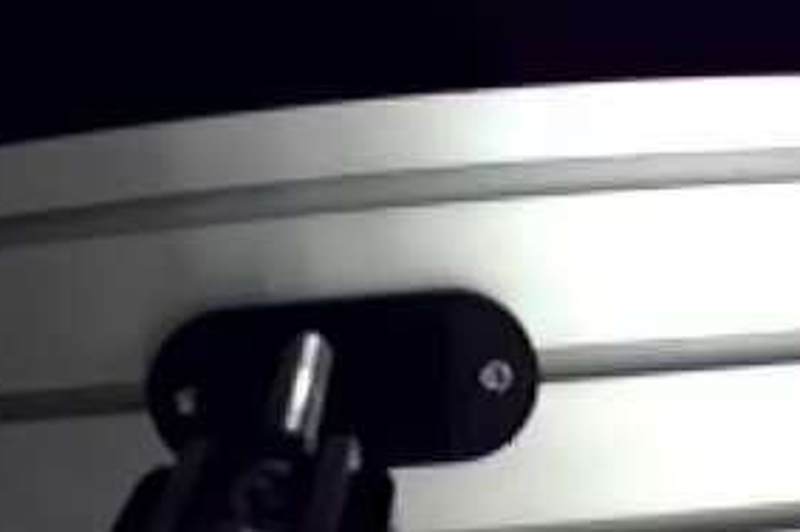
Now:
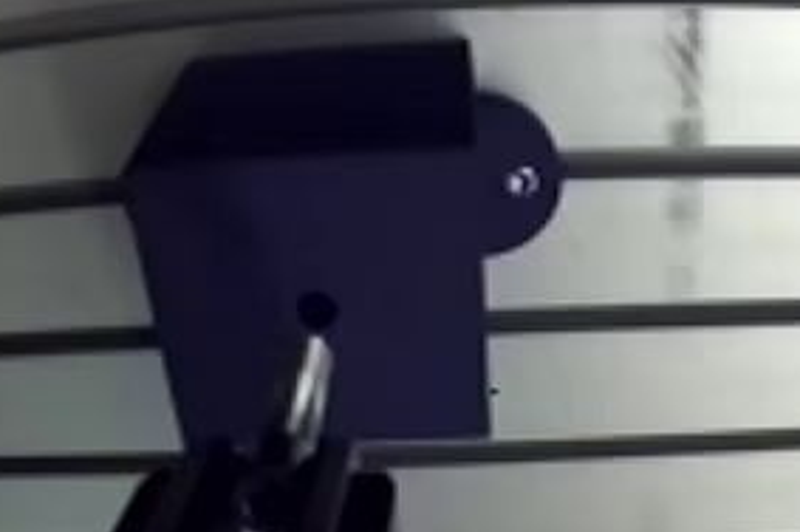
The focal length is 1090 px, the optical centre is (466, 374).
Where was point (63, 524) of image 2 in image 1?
out of view
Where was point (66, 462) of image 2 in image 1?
out of view
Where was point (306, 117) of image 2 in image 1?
out of view
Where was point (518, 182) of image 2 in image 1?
out of view
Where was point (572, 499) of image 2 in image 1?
out of view
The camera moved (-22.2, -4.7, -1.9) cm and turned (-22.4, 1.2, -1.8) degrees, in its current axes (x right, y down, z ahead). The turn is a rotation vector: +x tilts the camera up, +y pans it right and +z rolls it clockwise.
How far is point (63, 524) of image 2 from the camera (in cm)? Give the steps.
Same point in image 1: out of view, so can't triangulate
Depth ~ 36.9 cm
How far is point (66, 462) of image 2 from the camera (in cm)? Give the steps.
Same point in image 1: out of view, so can't triangulate
Depth ~ 35.7 cm
